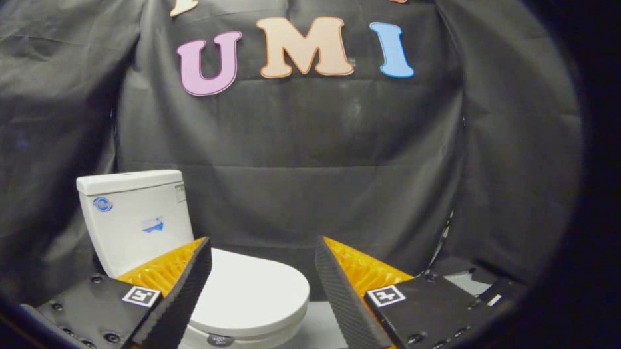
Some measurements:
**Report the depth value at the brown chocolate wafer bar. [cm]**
can't see any brown chocolate wafer bar

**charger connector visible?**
no

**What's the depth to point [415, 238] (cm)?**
82.2

